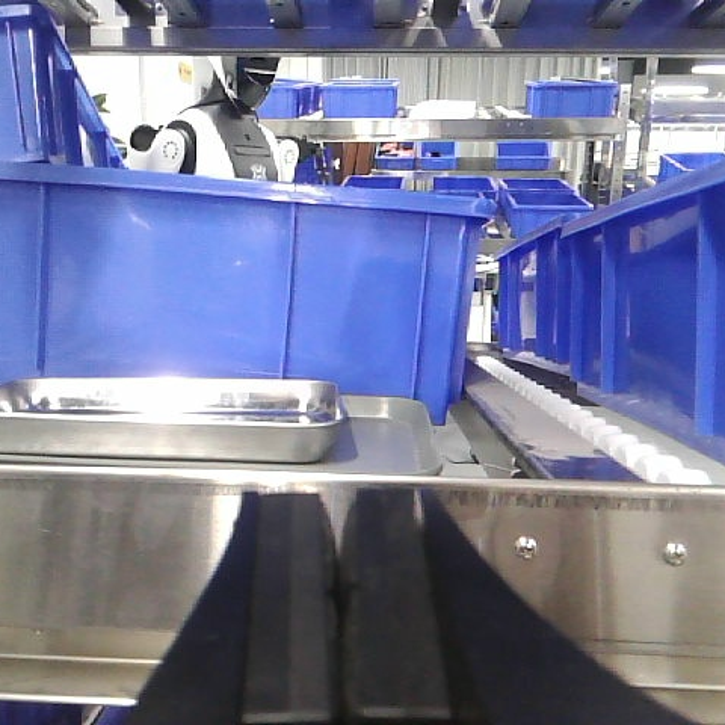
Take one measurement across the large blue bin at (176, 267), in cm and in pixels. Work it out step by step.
Physical span ≈ 15.0 cm
Edges: (167, 373), (184, 176)
Span in pixels = √((184 − 167)² + (373 − 176)²) = 198 px
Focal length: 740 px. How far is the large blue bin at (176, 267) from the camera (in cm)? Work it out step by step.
Distance = focal length × physical span / span in pixels = 740 × 15.0 / 198 = 56.1 cm
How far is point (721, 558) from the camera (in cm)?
29.3
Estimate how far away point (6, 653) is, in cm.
28.4
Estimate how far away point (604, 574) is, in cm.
30.3
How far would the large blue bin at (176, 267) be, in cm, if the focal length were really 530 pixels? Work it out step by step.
Distance = focal length × physical span / span in pixels = 530 × 15.0 / 198 = 40.2 cm
